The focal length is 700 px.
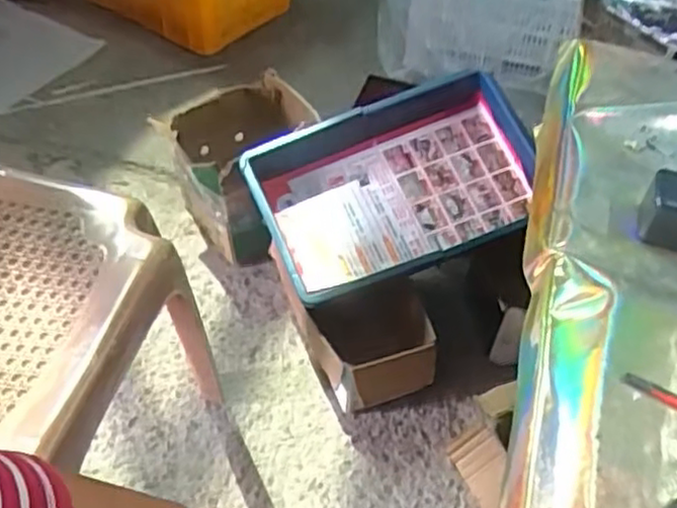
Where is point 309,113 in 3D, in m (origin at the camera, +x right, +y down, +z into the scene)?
(-0.052, -0.254, 1.282)

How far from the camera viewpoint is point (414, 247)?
1.073 metres

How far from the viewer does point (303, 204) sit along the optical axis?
111.7 centimetres

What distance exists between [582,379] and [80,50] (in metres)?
1.542

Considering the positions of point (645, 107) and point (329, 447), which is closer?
point (645, 107)

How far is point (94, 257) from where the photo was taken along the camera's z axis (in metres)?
0.734

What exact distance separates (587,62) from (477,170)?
33.6 cm

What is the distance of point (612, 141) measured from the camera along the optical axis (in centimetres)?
69.5

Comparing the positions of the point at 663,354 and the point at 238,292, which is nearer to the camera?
the point at 663,354

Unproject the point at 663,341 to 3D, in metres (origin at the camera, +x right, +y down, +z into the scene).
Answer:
(0.248, 0.067, 0.517)

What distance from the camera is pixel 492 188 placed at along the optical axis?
1095 millimetres

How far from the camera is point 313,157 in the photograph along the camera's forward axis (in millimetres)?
1130

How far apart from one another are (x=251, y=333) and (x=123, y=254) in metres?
0.446

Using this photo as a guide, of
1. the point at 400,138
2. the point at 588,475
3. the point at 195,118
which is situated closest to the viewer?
the point at 588,475

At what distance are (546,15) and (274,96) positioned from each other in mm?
634

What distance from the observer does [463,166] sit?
111.2 cm

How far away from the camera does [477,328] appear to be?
1.131m

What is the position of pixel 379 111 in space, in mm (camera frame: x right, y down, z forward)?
(66, -223, 1104)

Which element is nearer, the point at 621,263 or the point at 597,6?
the point at 621,263

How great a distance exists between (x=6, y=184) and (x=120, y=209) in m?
0.127

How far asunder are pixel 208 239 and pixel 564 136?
730 mm

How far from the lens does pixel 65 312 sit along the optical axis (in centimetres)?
69.6

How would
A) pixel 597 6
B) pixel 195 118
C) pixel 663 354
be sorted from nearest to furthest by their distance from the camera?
pixel 663 354, pixel 597 6, pixel 195 118
